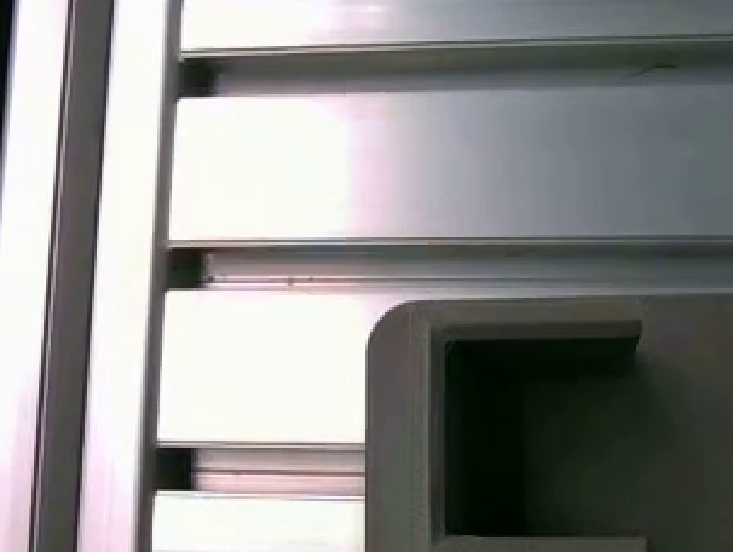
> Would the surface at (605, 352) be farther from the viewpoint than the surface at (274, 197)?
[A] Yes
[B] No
B
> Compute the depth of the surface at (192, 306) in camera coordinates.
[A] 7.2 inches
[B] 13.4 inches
A
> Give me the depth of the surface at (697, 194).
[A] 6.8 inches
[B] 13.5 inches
A
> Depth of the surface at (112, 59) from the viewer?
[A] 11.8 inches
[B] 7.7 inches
B
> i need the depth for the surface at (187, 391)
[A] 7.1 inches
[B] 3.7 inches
A
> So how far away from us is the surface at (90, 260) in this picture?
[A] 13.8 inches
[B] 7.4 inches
B
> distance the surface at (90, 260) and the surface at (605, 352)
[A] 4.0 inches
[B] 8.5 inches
A
